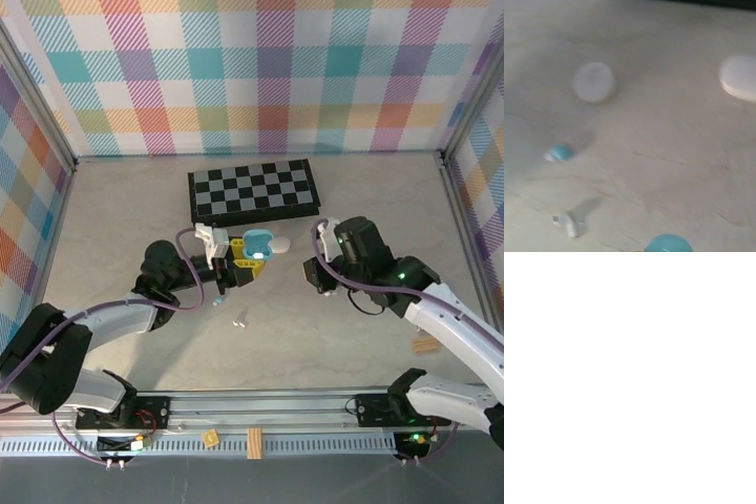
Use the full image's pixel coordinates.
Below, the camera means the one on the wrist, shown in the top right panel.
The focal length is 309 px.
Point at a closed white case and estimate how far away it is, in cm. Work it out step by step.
Position in the image: (750, 76)
Edges: (746, 101), (754, 55)
Size in pixels = sqrt((754 - 746)**2 + (101 - 55)**2) = 47 px
Real size ~ 4.5 cm
Depth = focal length * real size / size in pixels = 309 * 4.5 / 47 = 29.6 cm
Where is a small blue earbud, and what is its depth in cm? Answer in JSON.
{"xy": [559, 153], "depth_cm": 34.1}
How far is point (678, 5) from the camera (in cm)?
37.5
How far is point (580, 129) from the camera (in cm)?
35.7
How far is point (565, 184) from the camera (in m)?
0.341
